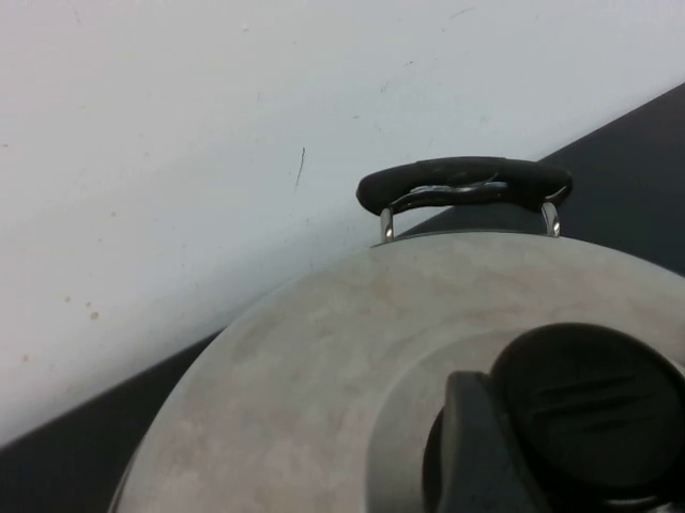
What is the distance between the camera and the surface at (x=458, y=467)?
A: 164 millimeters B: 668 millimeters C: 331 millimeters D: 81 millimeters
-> D
